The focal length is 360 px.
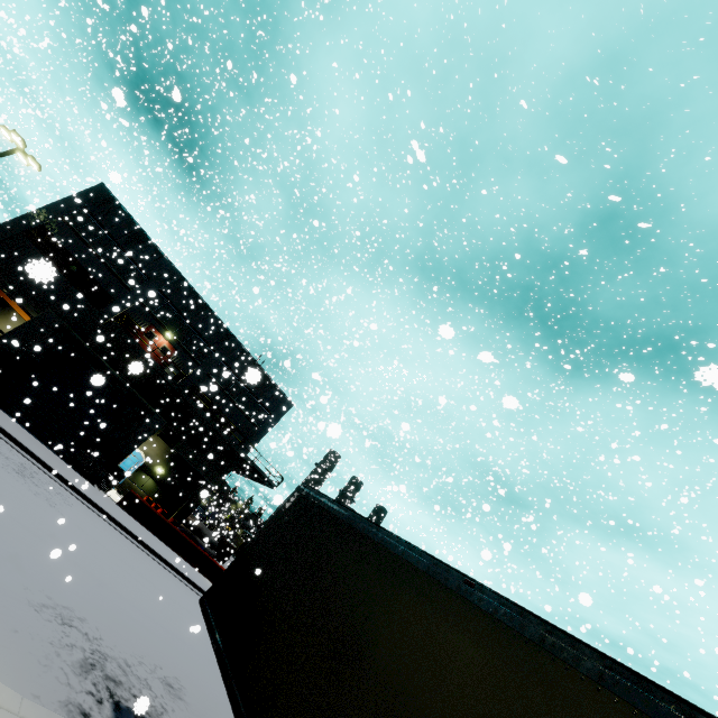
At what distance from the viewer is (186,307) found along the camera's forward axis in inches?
1260

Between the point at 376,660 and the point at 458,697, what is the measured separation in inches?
40.7

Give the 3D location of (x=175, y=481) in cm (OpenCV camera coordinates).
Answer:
(-1528, 1023, 2991)

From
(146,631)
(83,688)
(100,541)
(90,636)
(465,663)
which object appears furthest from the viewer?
(100,541)

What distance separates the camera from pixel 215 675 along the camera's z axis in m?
10.7

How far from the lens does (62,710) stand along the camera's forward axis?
4.99 meters

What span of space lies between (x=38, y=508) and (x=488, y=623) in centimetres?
1380

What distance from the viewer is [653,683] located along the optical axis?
8.76 ft

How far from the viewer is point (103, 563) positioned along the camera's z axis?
37.8 ft

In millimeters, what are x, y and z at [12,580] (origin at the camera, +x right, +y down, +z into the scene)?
(-6534, 4183, 6777)

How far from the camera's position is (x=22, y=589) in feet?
22.3

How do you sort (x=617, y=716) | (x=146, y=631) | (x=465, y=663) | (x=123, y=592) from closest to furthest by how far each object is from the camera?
(x=617, y=716)
(x=465, y=663)
(x=146, y=631)
(x=123, y=592)

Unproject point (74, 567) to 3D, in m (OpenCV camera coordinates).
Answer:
(-7.54, 5.52, 9.52)

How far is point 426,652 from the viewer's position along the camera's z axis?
3750mm

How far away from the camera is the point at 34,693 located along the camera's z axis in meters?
4.86

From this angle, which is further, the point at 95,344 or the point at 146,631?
the point at 95,344

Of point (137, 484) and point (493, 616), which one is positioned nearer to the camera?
point (493, 616)

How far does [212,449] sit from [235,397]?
494 centimetres

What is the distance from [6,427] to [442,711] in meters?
20.5

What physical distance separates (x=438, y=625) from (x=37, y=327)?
24709 mm

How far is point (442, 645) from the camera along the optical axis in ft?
12.2

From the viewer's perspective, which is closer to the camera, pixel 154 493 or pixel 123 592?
pixel 123 592

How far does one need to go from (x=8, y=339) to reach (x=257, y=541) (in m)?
20.7
